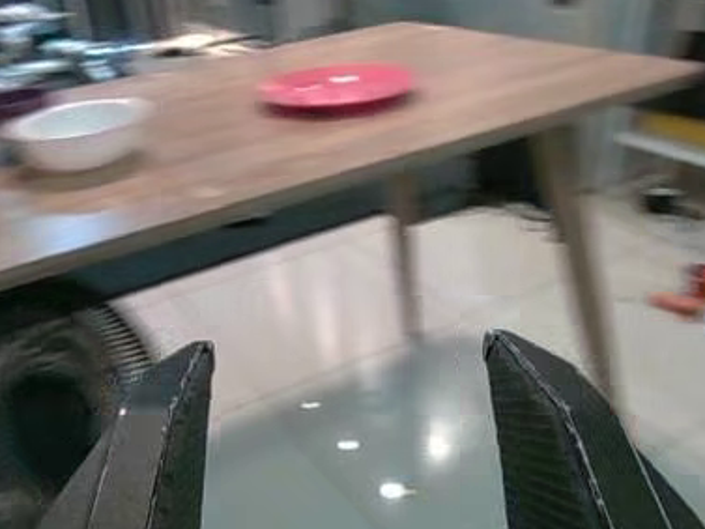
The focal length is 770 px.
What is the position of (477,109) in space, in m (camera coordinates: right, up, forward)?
(0.140, 0.175, 0.871)

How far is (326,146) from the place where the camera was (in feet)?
2.638

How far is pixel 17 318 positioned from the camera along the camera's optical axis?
79.0 cm

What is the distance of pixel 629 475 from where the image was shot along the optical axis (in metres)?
0.078

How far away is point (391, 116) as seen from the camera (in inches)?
34.17

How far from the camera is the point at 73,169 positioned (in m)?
0.782

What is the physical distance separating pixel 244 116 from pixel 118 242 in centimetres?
33.4

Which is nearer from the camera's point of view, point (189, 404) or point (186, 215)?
point (189, 404)

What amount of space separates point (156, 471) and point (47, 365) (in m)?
0.804

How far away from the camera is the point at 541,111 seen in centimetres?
84.2

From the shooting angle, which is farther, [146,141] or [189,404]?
[146,141]

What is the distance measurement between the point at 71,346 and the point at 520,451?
80.3 centimetres

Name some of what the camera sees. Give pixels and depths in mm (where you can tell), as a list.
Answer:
- pink plate (333, 88): 975 mm
- white bowl (75, 129): 821 mm
- wooden table (245, 172)

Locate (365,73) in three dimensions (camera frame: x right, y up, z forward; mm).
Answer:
(16, 252, 1005)

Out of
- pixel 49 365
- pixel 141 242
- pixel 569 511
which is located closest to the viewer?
pixel 569 511

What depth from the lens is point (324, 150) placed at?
794mm

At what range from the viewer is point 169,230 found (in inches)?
25.91

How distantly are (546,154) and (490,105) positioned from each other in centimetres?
15.6
